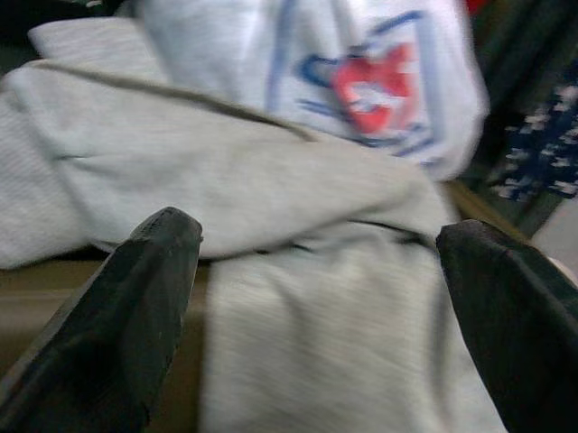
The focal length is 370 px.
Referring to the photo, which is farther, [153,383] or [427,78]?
[427,78]

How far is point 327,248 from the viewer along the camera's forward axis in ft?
0.667

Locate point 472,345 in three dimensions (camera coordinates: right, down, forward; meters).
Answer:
(0.043, 0.031, 0.086)

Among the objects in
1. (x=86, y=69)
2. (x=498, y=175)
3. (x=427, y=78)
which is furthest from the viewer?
(x=498, y=175)

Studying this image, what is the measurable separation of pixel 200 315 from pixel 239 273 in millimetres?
27

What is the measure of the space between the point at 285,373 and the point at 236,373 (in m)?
0.024

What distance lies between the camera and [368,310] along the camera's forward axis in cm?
18.4

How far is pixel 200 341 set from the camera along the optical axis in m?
0.178

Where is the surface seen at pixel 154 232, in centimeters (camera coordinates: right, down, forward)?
(-3.0, 0.4, 8.2)

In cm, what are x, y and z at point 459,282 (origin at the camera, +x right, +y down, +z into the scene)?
(4.4, 1.7, 9.4)

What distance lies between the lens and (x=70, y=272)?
0.542 ft

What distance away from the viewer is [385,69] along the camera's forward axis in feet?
0.876

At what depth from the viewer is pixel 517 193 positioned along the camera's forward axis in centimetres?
84.2

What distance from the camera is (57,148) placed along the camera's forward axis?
147mm

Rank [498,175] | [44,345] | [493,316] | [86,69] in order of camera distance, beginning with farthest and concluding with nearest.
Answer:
[498,175] > [86,69] > [493,316] > [44,345]

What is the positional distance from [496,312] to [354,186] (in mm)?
133

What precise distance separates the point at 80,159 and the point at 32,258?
4.7cm

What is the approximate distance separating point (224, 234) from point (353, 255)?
0.234ft

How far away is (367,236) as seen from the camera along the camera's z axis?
208 millimetres

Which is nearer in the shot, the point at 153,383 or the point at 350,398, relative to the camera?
the point at 153,383

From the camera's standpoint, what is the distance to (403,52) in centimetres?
27.4

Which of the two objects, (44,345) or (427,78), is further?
(427,78)

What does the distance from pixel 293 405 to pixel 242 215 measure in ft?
0.317
